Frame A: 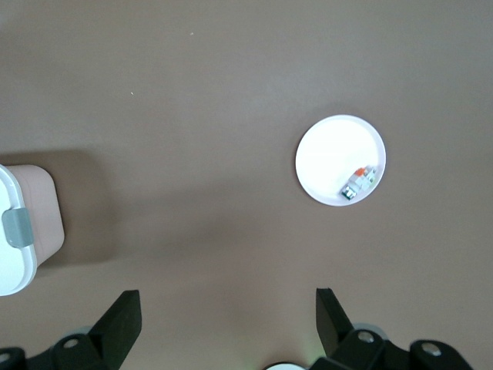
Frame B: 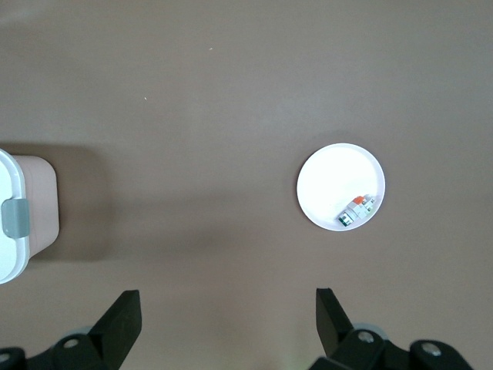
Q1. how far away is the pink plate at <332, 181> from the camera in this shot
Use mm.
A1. ~632 millimetres

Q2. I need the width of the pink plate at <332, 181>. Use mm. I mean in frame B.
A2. ~187 millimetres

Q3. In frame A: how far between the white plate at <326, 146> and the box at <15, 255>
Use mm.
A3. ~598 millimetres

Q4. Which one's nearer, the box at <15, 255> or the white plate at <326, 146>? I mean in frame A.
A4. the box

